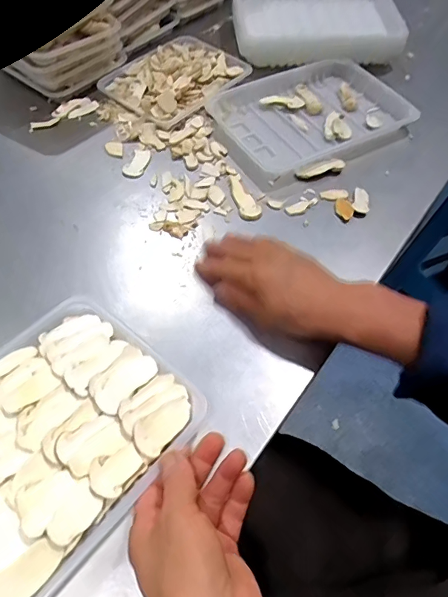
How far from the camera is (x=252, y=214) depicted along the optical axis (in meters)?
0.470

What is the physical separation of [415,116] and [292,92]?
0.160 meters

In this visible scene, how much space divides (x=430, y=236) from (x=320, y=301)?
89.5 cm

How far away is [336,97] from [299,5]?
176 mm

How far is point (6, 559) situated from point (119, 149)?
0.420 m

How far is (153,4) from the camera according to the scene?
0.622 metres

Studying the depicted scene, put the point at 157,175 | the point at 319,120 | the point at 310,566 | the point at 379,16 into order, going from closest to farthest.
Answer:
the point at 310,566 → the point at 157,175 → the point at 319,120 → the point at 379,16

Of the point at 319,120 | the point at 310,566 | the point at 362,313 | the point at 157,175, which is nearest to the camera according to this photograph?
the point at 362,313

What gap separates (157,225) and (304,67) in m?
0.337

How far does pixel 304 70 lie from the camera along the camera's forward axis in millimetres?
603

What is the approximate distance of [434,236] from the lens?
1.100 meters

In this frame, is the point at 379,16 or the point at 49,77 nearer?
the point at 49,77

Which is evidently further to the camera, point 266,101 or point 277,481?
point 266,101

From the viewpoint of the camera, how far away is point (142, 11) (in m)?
0.612

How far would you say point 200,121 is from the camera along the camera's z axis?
552mm

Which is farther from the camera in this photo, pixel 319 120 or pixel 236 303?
pixel 319 120

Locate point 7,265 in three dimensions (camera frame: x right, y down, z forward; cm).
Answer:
(-21.4, -3.2, 42.9)

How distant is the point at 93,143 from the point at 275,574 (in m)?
0.495

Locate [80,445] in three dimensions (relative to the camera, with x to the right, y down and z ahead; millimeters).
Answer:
(-101, 104, 309)

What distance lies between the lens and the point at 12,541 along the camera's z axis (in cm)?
27.4

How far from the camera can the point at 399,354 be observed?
13.37 inches

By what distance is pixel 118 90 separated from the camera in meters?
0.568

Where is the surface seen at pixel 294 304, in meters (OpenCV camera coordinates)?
(0.057, 0.005, 0.357)
